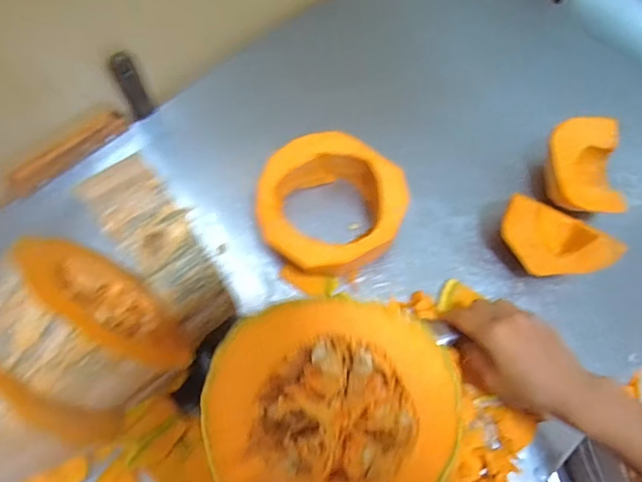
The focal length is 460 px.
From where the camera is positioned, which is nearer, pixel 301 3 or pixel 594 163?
pixel 594 163

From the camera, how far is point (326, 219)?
21.68 inches

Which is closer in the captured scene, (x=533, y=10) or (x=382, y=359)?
(x=382, y=359)

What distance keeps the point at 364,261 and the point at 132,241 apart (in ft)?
0.758

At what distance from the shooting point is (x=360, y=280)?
50.9 centimetres

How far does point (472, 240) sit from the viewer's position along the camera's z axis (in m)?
0.527

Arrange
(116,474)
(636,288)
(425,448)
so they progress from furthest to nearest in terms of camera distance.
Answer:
(636,288)
(116,474)
(425,448)

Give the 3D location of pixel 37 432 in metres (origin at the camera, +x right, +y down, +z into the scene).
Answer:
(-0.206, 0.139, 0.333)

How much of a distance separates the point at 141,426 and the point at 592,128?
0.557 metres

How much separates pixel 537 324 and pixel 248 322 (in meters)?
0.265

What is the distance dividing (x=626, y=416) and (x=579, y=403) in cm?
3.1

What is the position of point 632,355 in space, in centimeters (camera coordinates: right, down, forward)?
(32.4, 11.9, 47.7)

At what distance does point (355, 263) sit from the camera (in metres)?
0.466

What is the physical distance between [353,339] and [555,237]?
318 millimetres

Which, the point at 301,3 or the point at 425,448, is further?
the point at 301,3

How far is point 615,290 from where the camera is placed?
508 millimetres

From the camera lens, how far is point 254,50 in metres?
0.678

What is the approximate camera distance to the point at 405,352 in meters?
0.278

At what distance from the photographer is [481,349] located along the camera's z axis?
1.329 feet

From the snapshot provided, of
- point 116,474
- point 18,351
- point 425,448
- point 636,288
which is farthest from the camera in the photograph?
point 636,288

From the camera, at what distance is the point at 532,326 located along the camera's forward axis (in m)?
0.399

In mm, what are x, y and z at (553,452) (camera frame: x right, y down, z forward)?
(236, 215, 465)

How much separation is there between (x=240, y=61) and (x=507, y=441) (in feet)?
1.940
